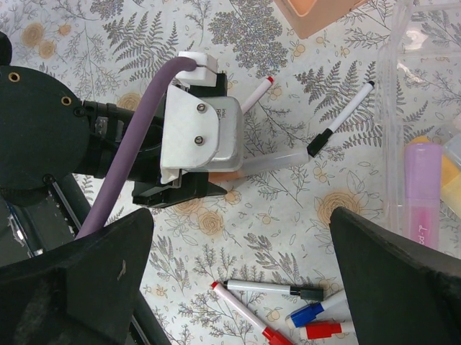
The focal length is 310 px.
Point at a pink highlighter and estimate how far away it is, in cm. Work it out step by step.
Location: (423, 152)
Opposite edges: (405, 196), (439, 196)
Apparent size = 439 − 405 = 34 px
Real size ≈ 2.3 cm
Depth = focal length × real size / apparent size = 310 × 2.3 / 34 = 21.0 cm
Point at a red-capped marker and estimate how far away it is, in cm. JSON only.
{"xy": [317, 330], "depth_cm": 30.3}
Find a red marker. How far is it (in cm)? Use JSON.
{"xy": [227, 297], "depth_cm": 33.0}
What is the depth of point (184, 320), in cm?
34.4
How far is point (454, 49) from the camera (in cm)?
33.2
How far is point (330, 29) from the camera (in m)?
0.366
